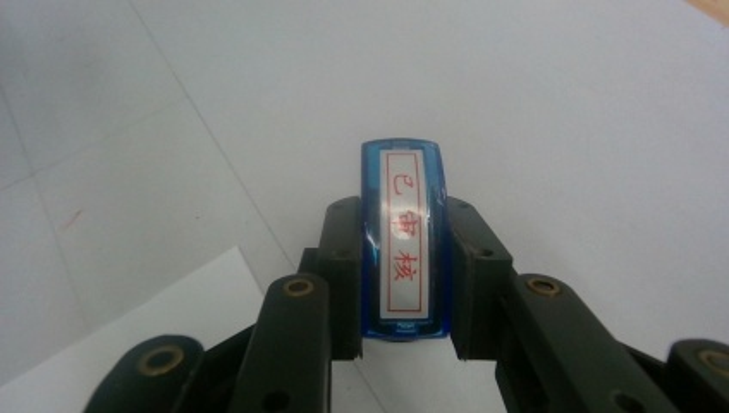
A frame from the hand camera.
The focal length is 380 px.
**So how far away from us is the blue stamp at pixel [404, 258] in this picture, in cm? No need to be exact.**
approx. 9 centimetres

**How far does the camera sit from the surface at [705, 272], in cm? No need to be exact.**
approx. 17 centimetres

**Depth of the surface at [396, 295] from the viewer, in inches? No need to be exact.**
approx. 3 inches

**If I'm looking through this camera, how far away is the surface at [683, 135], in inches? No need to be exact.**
approx. 8 inches

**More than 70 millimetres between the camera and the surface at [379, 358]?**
yes

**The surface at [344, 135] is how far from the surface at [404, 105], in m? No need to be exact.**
approx. 0.04 metres

